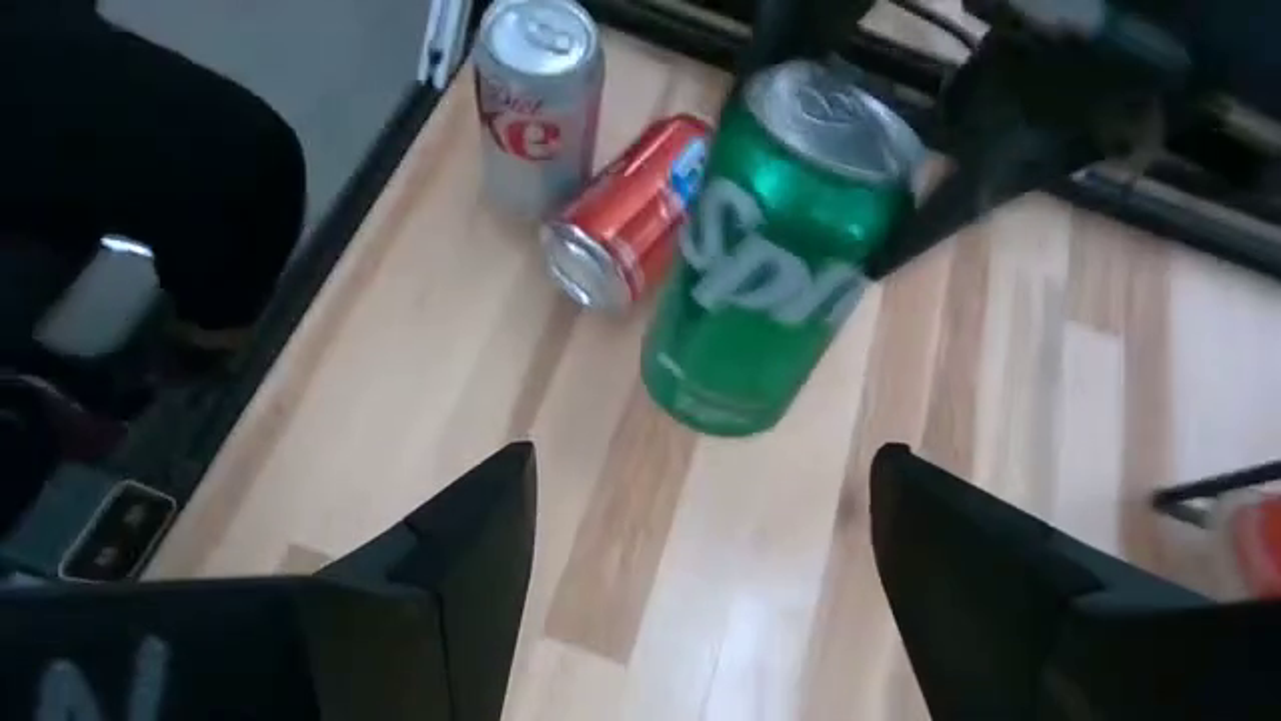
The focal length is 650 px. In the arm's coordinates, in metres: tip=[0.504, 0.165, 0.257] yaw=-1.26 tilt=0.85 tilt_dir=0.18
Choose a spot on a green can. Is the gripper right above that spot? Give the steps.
Green can: pixel (815, 157)
Where the gripper would land: (593, 625)
Offset right in the picture ~ 0.039 m
Offset up in the picture ~ 0.100 m
Picture right, in the arm's axes = (cos(yaw), sin(yaw)) = (cos(-1.26), sin(-1.26)) = (0.306, -0.952)
Picture up, in the arm's axes = (-sin(yaw), cos(yaw)) = (0.952, 0.306)
Move = offset right * picture right + offset up * picture up = 0.039 * (0.306, -0.952) + 0.100 * (0.952, 0.306) = (0.107, -0.007) m
New position = tip + move = (0.504, 0.165) + (0.107, -0.007) = (0.611, 0.158) m
Distance to move = sqrt(0.107**2 + (-0.007)**2) = 0.107 m
Lined up (within 0.02 m)? 0.107 >= 0.02, so no
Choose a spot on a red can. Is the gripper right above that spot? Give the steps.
Red can: pixel (611, 233)
Where the gripper would land: (593, 625)
Offset right in the picture ~ -0.005 m (measured in the arm's xy plane; from this camera angle, the point appears right of the landing spot)
Offset up in the picture ~ 0.188 m
Picture right, in the arm's axes = (cos(yaw), sin(yaw)) = (cos(-1.26), sin(-1.26)) = (0.306, -0.952)
Picture up, in the arm's axes = (-sin(yaw), cos(yaw)) = (0.952, 0.306)
Move = offset right * picture right + offset up * picture up = -0.005 * (0.306, -0.952) + 0.188 * (0.952, 0.306) = (0.177, 0.062) m
New position = tip + move = (0.504, 0.165) + (0.177, 0.062) = (0.681, 0.227) m
Distance to move = sqrt(0.177**2 + 0.062**2) = 0.188 m
Lined up (within 0.02 m)? 0.188 >= 0.02, so no
